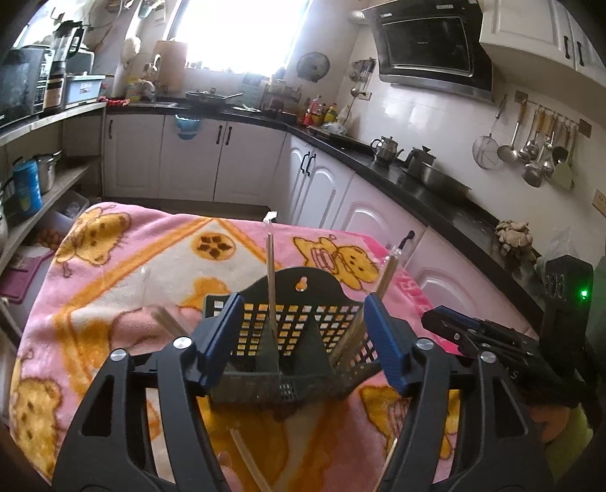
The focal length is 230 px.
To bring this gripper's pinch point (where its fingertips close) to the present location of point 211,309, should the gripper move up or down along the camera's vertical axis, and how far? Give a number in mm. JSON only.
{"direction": "down", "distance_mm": 27}

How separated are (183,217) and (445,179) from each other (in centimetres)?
93.1

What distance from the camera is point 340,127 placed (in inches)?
63.29

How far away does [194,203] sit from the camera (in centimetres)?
153.4

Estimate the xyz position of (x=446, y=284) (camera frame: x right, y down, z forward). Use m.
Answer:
(0.369, 0.111, 0.511)

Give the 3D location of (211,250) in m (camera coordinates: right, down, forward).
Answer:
(-0.176, 0.018, 0.428)

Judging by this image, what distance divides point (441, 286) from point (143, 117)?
167.6 centimetres

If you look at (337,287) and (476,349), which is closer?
(476,349)

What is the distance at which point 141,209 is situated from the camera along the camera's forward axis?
17.17 inches

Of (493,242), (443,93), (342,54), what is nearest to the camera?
(493,242)

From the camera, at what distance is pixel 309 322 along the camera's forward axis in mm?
239

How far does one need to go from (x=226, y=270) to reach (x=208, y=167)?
49.05 inches

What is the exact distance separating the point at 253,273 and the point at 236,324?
1.027ft

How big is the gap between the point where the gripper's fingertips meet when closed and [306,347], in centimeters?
13.1

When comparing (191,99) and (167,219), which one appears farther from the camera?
(191,99)

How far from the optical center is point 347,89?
1729 millimetres

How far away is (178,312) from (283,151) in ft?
4.625

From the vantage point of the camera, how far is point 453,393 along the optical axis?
0.901 feet

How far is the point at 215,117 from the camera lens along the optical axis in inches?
48.34

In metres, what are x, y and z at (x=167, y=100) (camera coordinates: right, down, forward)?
(-1.045, -1.094, 1.348)

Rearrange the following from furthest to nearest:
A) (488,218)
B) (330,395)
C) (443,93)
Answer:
1. (443,93)
2. (488,218)
3. (330,395)

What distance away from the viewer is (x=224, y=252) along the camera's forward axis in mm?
435

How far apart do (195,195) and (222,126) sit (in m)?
0.510

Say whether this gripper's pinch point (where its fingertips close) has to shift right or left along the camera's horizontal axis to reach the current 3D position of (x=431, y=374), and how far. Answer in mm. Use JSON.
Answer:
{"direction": "right", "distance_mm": 41}

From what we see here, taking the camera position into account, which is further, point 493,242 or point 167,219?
point 493,242

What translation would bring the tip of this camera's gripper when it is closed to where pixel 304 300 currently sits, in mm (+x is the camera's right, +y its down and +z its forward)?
(2, 23, 94)

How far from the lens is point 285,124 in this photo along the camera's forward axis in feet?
4.691
